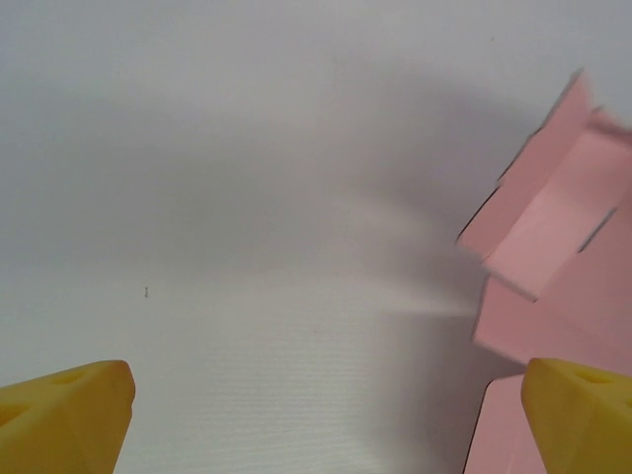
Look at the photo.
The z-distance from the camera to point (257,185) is 25 cm.
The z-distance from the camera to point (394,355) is 25 cm.
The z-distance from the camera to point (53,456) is 7 cm.
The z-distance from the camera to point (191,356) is 22 cm.
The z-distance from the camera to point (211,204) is 24 cm.
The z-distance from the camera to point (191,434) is 21 cm.
